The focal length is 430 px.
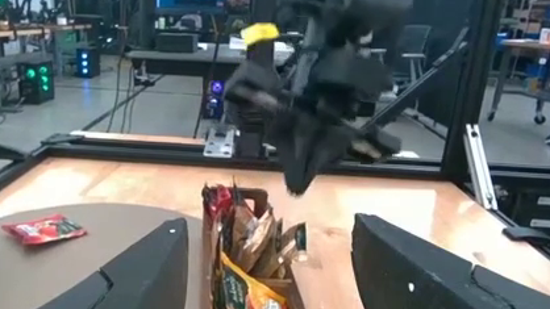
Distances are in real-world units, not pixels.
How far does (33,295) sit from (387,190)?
53.5 centimetres

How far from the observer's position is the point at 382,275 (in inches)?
3.56

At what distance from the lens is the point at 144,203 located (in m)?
0.586

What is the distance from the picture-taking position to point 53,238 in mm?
461

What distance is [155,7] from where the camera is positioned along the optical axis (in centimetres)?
120.1

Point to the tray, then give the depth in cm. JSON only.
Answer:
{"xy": [249, 307], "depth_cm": 30.4}

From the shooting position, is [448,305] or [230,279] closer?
[448,305]

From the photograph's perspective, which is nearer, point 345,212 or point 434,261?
point 434,261

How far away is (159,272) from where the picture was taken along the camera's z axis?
0.242 ft

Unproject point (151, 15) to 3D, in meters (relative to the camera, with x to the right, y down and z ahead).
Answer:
(-0.363, -0.410, 1.219)

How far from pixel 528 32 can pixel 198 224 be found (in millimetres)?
4946

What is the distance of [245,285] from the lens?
12.45 inches

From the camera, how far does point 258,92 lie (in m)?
0.396

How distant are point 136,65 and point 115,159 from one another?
0.629 m

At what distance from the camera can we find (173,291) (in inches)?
3.31

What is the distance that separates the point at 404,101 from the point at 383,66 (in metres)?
0.376

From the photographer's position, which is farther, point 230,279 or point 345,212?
point 345,212

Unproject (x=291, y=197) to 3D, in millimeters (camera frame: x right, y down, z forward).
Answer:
(23, 66, 652)
